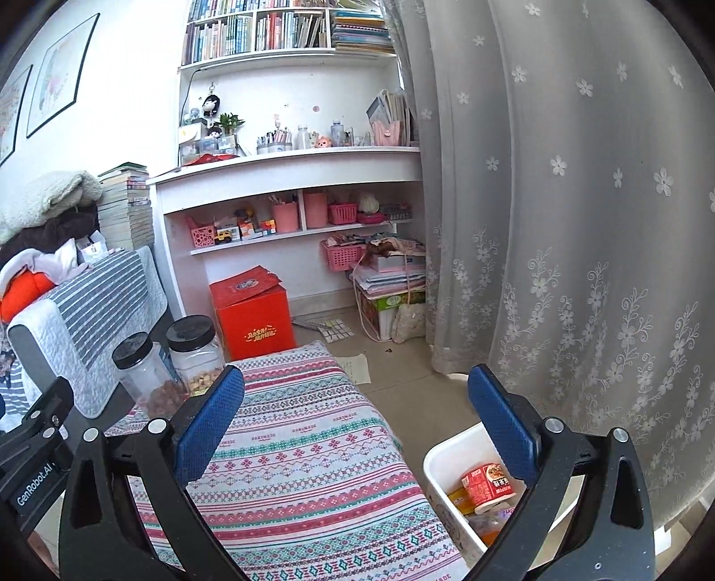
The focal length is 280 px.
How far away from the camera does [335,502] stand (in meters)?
0.285

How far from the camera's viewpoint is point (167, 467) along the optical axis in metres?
0.047

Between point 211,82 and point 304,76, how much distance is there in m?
0.450

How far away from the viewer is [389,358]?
3.325 ft

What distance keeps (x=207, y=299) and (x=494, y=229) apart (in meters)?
1.119

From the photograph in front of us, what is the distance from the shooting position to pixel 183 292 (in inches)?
32.70

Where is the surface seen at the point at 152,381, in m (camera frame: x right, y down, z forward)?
(-0.367, 0.161, 0.372)

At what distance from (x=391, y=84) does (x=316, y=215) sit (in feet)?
2.485

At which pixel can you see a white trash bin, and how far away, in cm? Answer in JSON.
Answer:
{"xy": [440, 465], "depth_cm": 36.7}

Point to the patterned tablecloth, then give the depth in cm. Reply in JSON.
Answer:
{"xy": [309, 456], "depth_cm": 35.8}

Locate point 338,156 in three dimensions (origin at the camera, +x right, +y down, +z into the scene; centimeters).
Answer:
(-6.2, -42.4, 79.2)

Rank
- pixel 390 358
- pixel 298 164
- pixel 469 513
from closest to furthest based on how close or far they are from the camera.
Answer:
pixel 469 513 → pixel 298 164 → pixel 390 358

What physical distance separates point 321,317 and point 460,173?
947 mm

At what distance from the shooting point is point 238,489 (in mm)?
293

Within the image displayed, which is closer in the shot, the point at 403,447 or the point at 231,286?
the point at 403,447

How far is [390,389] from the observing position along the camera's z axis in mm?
859

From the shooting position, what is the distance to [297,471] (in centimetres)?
33.1

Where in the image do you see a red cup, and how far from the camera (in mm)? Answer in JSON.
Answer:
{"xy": [487, 485], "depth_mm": 368}

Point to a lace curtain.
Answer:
(581, 224)

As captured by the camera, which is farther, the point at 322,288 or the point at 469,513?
the point at 322,288

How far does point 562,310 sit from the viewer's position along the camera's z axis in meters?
0.472
